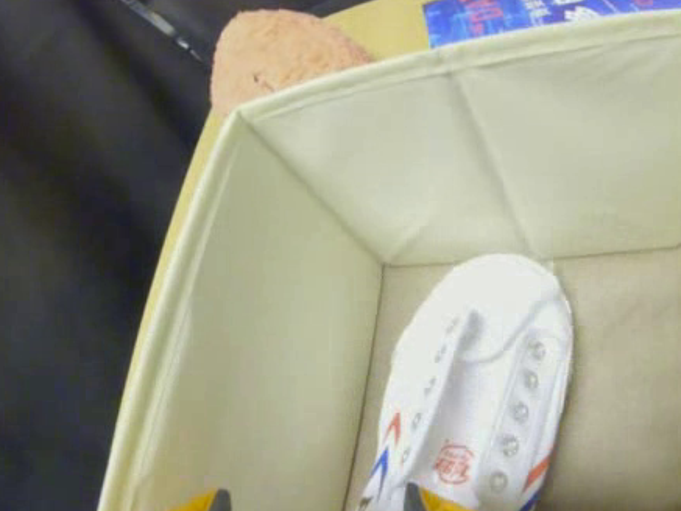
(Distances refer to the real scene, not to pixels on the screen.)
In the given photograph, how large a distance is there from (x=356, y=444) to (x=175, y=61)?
709mm

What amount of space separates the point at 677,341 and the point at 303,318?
19.3cm

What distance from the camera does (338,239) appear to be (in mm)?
281

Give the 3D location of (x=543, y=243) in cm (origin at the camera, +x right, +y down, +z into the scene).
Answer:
(11.0, -0.9, 26.3)

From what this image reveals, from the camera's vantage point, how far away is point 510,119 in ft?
0.597

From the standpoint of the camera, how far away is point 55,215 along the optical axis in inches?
21.50

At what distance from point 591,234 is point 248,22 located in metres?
0.353

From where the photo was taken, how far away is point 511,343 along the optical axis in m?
0.220

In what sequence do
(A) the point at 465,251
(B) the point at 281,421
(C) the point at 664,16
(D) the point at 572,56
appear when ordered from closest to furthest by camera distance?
(C) the point at 664,16, (D) the point at 572,56, (B) the point at 281,421, (A) the point at 465,251

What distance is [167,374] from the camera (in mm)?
160

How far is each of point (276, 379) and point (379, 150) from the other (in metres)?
0.124

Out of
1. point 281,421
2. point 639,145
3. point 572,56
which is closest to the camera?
point 572,56

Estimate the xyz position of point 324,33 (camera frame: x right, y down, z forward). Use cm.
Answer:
(-1.1, -21.8, 39.8)

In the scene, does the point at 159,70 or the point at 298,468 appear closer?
the point at 298,468

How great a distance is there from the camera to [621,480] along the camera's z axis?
20.1cm

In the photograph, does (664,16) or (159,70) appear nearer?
(664,16)

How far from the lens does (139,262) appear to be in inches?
25.30

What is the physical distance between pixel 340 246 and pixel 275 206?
0.208ft

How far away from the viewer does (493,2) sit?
1.307 feet

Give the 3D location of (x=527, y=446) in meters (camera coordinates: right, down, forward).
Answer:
(0.083, 0.093, 0.198)

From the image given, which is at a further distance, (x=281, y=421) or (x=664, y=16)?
(x=281, y=421)

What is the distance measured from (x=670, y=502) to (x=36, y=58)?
2.550 feet

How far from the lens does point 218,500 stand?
12.9 centimetres
